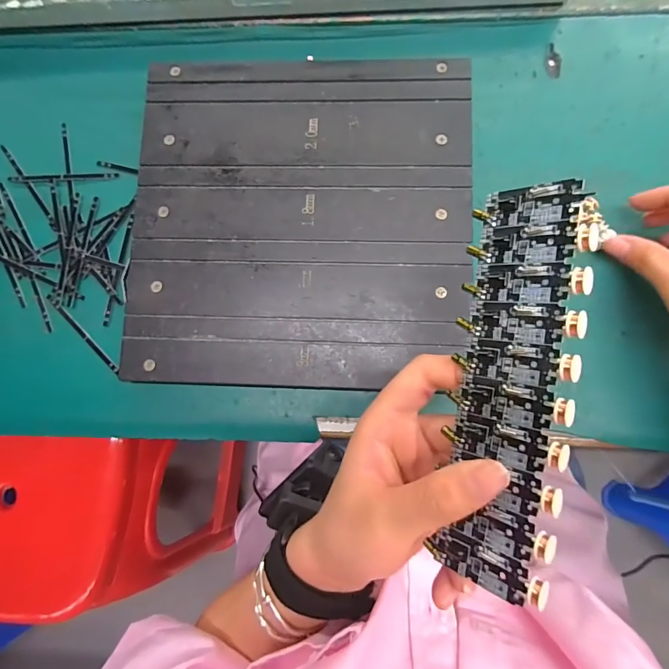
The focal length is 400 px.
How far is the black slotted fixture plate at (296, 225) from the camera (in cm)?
27.4
